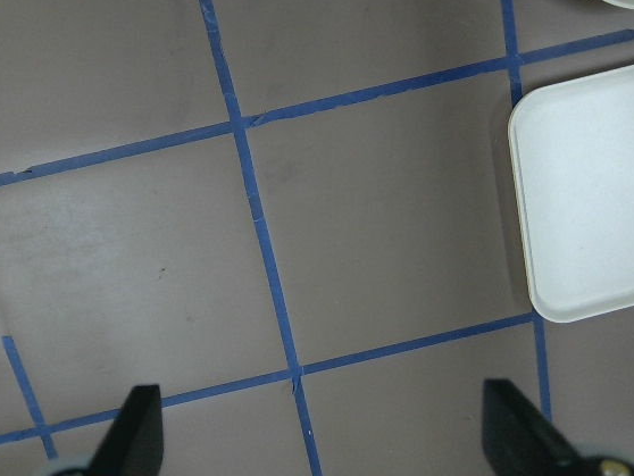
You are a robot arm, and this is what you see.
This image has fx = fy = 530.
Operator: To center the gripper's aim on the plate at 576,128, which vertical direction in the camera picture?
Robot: up
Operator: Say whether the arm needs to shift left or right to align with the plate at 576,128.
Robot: right
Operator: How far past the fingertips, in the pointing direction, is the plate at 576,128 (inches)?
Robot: 12.3 inches
